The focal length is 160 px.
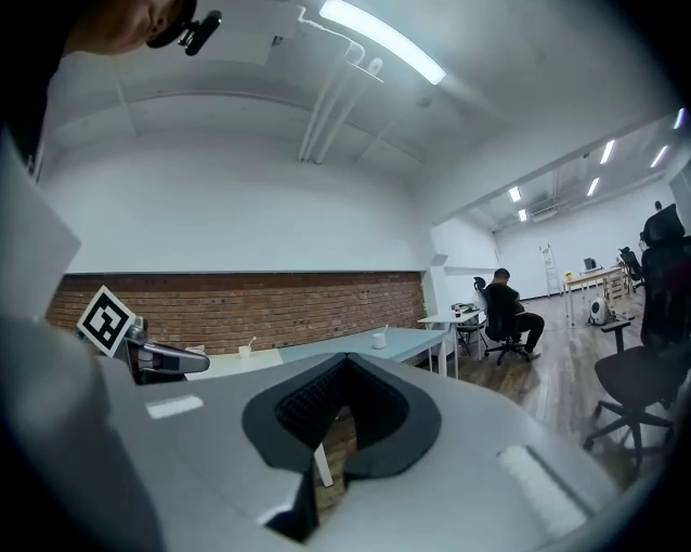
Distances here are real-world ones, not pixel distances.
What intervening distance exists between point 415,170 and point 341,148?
1.314m

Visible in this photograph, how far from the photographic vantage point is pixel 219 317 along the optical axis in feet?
3.640

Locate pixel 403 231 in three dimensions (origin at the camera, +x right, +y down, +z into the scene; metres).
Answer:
(0.806, -0.626, 2.160)

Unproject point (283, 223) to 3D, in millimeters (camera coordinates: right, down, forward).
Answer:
(-565, -476, 1393)

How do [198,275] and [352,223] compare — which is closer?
[198,275]

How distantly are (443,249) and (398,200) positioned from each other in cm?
99.9

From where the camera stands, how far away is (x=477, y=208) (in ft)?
10.794

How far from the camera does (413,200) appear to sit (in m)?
2.440

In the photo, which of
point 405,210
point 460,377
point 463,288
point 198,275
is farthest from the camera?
point 463,288

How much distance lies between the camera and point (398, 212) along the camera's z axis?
219.6cm

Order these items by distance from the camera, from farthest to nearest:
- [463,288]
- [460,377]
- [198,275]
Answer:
1. [463,288]
2. [460,377]
3. [198,275]

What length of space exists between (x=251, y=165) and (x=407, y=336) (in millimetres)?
2172

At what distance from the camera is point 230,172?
122.0 cm

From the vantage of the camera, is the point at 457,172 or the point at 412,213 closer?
the point at 457,172

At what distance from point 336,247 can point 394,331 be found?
3.258 feet

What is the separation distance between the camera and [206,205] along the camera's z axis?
1090mm

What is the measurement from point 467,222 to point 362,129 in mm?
3629

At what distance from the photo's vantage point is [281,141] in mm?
1536

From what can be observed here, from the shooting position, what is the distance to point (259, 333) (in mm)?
1236

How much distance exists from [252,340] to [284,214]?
1111mm

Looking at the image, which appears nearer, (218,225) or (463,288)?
(218,225)

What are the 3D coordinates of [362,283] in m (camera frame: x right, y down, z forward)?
(0.188, 0.079, 1.819)

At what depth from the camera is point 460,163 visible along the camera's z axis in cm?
167.6
